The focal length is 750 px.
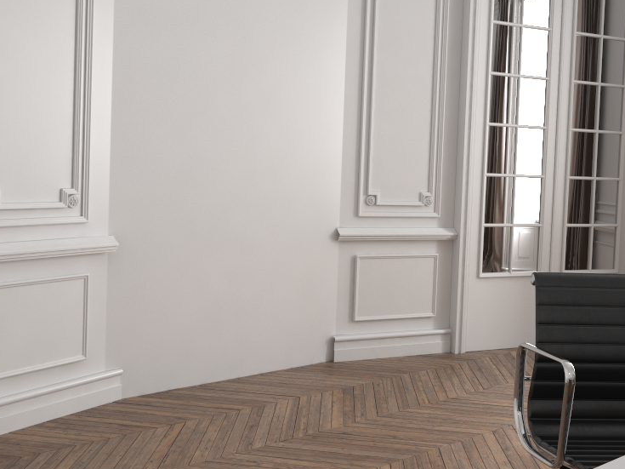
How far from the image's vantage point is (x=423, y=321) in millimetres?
4889

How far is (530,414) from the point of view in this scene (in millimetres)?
2042

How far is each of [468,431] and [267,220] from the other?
1.58 m

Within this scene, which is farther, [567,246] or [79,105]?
[567,246]

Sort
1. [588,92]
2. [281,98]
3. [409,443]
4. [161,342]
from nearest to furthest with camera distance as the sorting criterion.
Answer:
1. [409,443]
2. [161,342]
3. [281,98]
4. [588,92]

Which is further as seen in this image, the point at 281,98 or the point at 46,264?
the point at 281,98

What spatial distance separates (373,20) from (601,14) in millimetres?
1782

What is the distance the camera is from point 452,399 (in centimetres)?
396

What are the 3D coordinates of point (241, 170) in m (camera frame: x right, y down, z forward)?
(-0.39, -0.35, 4.11)

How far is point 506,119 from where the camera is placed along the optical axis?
493 centimetres

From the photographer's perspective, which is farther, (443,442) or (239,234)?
(239,234)

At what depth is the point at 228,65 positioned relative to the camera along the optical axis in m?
3.99

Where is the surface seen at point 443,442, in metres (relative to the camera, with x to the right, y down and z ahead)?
(0.58, 0.91, 3.35)

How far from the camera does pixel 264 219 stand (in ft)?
13.9

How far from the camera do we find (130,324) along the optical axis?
12.5ft

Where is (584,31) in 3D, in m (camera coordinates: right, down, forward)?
(1.89, -1.41, 5.12)

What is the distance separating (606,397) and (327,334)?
8.72ft

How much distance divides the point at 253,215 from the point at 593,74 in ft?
8.89

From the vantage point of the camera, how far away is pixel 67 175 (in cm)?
346

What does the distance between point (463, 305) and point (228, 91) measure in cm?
210

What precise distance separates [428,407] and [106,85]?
7.34ft

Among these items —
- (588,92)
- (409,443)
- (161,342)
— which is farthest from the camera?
(588,92)

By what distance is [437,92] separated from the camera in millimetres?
4766
